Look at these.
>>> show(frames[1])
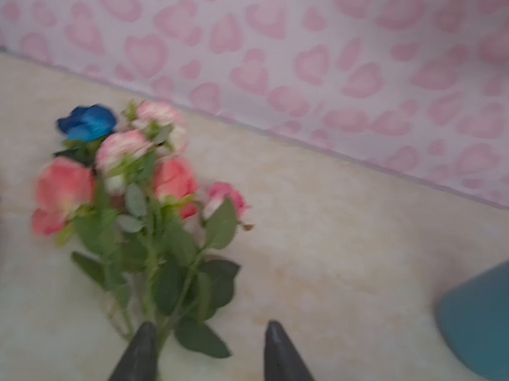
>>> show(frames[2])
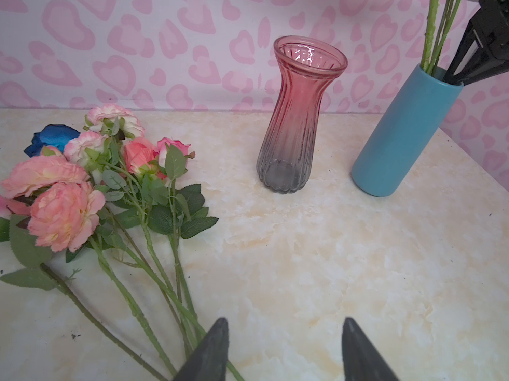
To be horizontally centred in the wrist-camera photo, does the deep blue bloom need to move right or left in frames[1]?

right

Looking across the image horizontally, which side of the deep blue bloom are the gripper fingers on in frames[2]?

right

